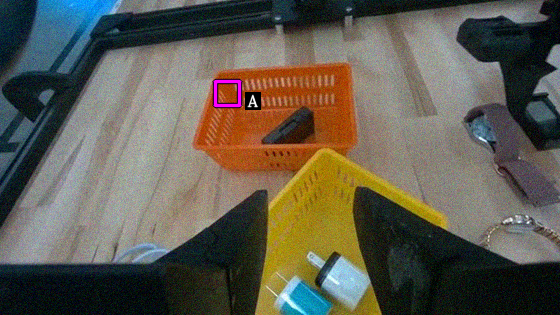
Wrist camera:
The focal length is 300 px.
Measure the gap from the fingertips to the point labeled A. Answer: approx. 274 millimetres
